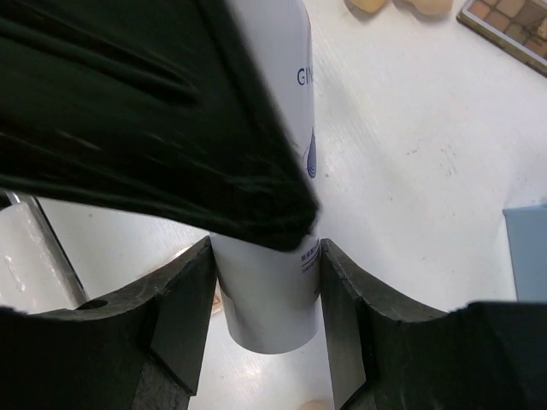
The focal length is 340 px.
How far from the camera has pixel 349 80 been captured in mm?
323

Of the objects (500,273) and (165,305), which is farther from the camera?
(500,273)

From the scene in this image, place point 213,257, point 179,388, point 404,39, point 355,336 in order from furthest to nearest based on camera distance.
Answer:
point 404,39
point 213,257
point 179,388
point 355,336

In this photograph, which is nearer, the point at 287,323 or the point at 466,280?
the point at 287,323

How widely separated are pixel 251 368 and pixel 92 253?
0.671 ft

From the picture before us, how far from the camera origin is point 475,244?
12.08 inches

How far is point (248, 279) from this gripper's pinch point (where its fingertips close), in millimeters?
28

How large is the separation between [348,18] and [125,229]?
0.309 meters

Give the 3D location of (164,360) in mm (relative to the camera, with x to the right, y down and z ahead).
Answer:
(-28, 38, 80)

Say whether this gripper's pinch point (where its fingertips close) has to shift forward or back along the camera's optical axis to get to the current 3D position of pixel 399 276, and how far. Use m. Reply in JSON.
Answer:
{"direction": "forward", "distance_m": 0.165}

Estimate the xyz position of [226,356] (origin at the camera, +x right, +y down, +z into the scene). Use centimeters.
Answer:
(-5.4, 15.4, 33.4)

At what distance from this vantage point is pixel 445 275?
30.9 centimetres

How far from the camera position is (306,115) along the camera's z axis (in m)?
0.109

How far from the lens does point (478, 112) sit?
30.8 centimetres

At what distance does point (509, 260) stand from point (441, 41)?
0.698ft

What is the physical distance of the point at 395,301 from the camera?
0.079 metres

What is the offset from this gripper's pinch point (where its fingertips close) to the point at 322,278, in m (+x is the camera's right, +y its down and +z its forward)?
(0.022, 0.010, -0.021)

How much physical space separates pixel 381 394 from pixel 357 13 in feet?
1.133

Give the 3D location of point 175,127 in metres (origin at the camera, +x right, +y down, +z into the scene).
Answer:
(-0.018, -0.013, 0.056)

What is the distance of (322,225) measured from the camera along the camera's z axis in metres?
0.324

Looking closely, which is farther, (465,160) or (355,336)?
(465,160)

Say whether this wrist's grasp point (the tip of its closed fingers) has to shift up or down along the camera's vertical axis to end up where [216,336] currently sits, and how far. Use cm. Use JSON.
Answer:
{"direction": "down", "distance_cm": 11.5}

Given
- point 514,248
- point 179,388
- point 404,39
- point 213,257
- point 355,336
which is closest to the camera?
point 355,336

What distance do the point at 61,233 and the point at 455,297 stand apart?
404mm

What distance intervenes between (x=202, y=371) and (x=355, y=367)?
12.32 inches

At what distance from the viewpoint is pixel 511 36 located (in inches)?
11.81

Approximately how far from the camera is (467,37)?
12.23 inches
